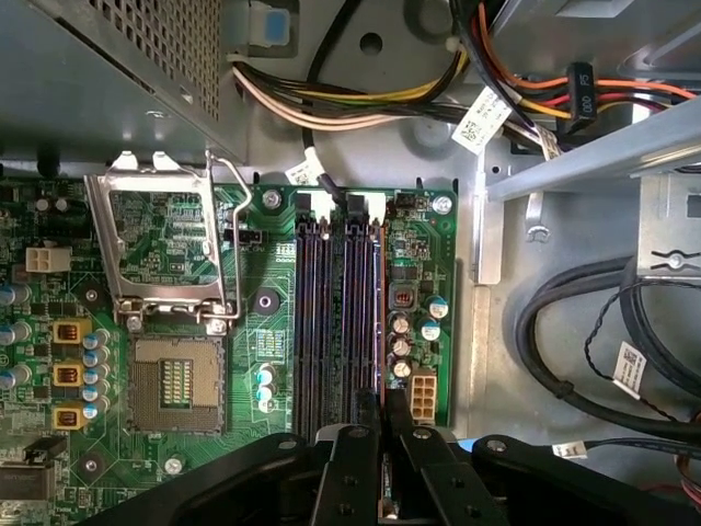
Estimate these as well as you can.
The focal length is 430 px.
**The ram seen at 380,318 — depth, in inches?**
6.9 inches.

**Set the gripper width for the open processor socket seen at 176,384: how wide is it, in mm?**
40 millimeters.

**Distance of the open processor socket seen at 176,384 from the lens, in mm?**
185 millimeters.

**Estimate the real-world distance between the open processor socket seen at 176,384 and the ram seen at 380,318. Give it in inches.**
3.6 inches.

